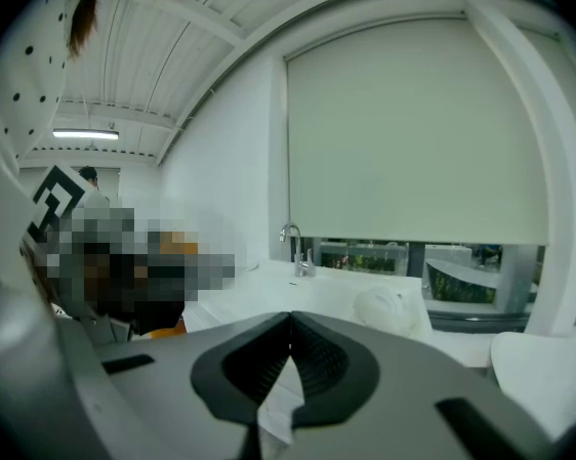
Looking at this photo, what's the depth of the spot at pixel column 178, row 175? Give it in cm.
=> 197.0
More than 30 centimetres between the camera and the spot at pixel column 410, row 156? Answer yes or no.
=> yes
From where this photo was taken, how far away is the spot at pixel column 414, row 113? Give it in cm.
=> 51.3
